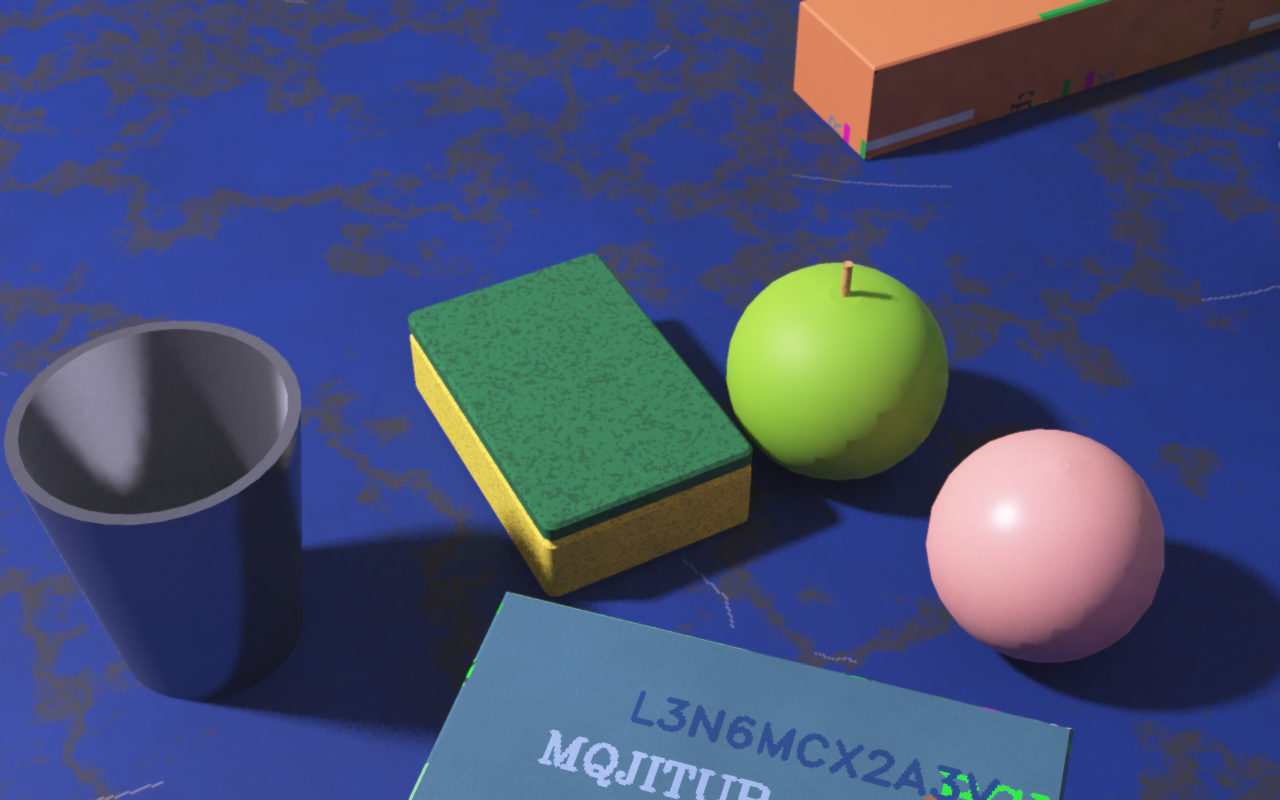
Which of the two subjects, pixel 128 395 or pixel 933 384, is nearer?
pixel 128 395

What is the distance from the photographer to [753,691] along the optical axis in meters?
0.327

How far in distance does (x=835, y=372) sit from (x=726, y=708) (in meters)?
0.136

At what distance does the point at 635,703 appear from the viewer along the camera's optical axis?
32.5 cm

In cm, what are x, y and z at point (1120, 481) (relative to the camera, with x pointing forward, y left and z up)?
(40.3, -11.3, -1.9)

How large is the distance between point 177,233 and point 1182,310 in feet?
1.044

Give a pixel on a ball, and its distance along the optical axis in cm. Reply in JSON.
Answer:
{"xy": [1045, 546], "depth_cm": 39.4}

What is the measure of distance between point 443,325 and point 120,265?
0.129 meters

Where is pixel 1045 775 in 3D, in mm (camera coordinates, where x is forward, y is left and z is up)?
(313, -74, -68)

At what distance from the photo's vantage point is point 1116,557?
0.395 meters

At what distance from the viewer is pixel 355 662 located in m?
0.432

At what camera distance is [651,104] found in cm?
60.9

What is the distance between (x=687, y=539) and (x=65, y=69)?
0.320 m

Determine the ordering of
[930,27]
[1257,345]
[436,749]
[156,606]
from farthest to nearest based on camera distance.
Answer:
[930,27] → [1257,345] → [156,606] → [436,749]

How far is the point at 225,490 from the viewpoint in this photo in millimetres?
371

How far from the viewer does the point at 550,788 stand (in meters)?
0.311

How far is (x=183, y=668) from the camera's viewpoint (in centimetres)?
41.1

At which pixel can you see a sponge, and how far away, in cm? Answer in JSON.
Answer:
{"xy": [579, 422], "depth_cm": 45.2}

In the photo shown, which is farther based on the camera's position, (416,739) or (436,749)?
(416,739)
